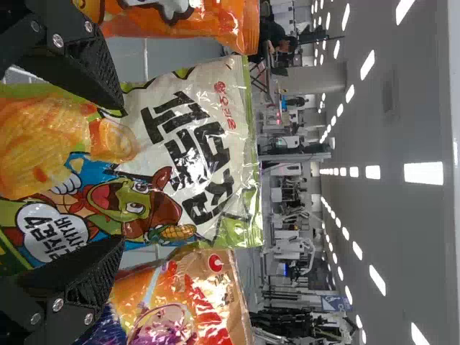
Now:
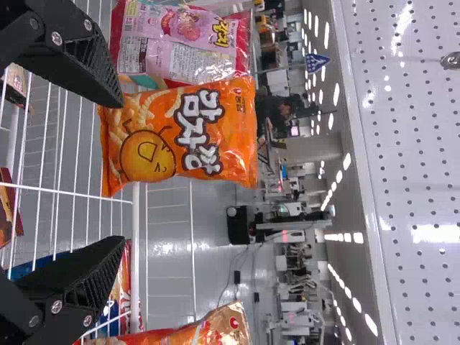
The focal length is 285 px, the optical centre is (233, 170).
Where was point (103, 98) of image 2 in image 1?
on the gripper
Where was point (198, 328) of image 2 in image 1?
[156, 271]
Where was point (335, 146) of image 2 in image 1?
[338, 77]
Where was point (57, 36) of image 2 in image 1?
on the gripper
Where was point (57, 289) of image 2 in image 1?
on the gripper
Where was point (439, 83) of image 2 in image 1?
out of view
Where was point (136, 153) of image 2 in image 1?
out of view
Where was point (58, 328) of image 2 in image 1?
on the gripper
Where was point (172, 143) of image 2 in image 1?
out of view
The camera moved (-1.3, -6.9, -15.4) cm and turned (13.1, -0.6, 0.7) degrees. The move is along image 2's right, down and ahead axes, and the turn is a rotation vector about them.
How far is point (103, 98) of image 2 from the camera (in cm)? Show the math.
Same point in image 1: it moves with the camera, so can't triangulate
Depth ≈ 15.0 cm
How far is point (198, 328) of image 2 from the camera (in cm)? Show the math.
Same point in image 1: (156, 271)
Lens distortion: small
Corrected for the turn = (156, 271) rotated by (-13.1, 0.6, -0.7) degrees = (152, 353)
Parallax in x = 152 - 198 = -46 px
Pixels from centre = 152 - 233 = -81 px
Depth = (focal length · move right - pixels from centre · move ahead) / parallax = (285 · (-1.3) - (-81) · (-15.4)) / (-46) = (-370.5 - 1247.4) / (-46) = -1617.9 / (-46) = 35.2 cm
